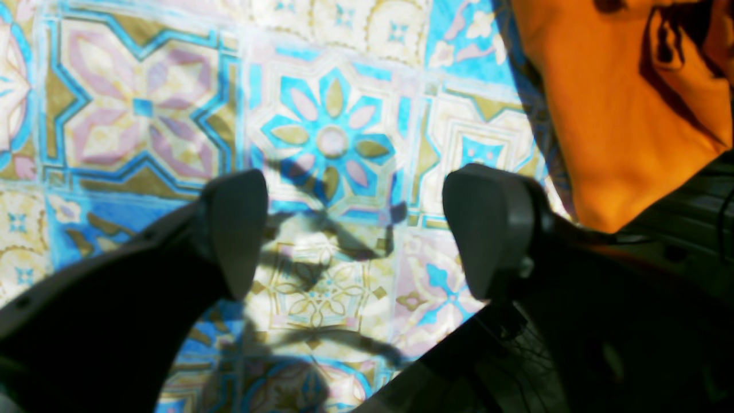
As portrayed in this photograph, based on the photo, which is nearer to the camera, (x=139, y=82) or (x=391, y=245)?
(x=139, y=82)

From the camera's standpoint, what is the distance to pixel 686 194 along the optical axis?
262 millimetres

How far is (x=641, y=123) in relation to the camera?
18.9cm

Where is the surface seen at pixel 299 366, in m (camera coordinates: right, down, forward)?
(-0.048, 0.103, 0.203)

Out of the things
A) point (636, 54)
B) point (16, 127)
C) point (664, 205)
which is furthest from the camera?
point (664, 205)

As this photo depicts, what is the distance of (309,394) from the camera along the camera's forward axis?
210 millimetres

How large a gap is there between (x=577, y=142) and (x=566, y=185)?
0.039m

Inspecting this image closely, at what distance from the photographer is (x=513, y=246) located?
2.77 inches

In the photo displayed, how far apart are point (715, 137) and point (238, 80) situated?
279mm

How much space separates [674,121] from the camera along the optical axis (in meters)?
0.191

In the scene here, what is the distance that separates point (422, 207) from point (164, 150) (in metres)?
0.144

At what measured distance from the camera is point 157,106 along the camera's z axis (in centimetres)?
15.0

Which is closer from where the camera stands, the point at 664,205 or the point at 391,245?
the point at 391,245

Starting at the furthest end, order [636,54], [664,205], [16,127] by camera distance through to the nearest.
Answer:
[664,205] > [636,54] > [16,127]

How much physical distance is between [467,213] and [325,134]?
0.347ft

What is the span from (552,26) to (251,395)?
0.900ft

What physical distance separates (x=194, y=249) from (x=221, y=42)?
125mm

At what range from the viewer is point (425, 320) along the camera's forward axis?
0.215 m

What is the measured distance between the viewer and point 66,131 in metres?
0.144

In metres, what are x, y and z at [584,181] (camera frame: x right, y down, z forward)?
(0.132, -0.017, 0.192)

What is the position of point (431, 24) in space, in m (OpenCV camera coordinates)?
(0.032, -0.100, 0.167)

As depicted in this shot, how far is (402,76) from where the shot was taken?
0.171 meters
